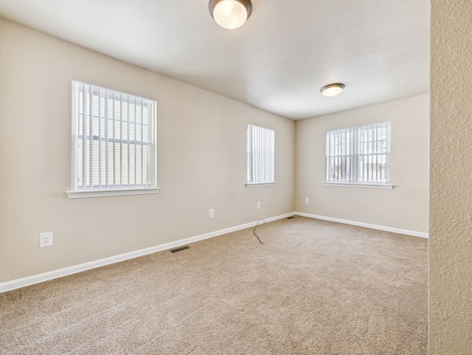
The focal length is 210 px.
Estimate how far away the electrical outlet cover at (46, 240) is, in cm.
205.5
